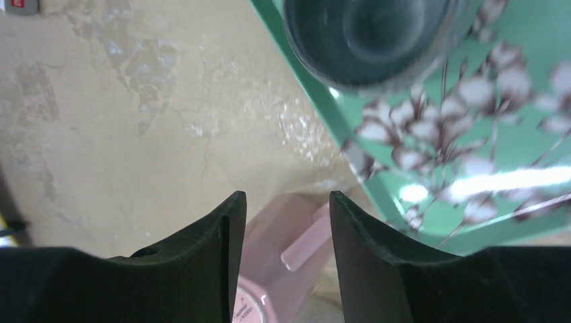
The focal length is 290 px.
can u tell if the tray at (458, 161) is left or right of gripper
The tray at (458, 161)? right.
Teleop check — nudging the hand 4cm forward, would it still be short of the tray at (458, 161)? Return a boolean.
True
